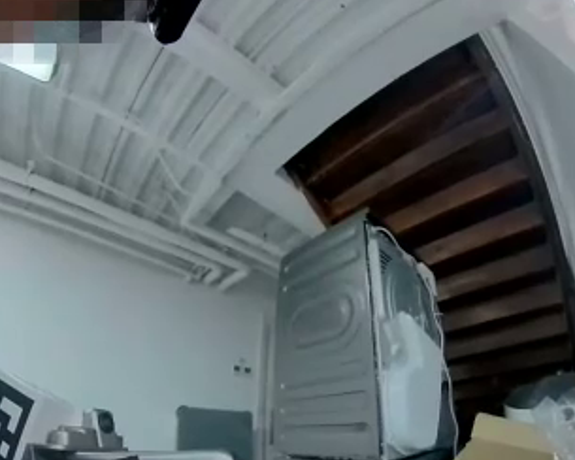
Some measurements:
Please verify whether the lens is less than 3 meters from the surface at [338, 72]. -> Yes.
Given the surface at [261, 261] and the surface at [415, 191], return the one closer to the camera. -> The surface at [415, 191].
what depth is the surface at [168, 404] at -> Roughly 1.90 meters.
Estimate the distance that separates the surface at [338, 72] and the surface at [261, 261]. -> Roughly 1.50 meters.
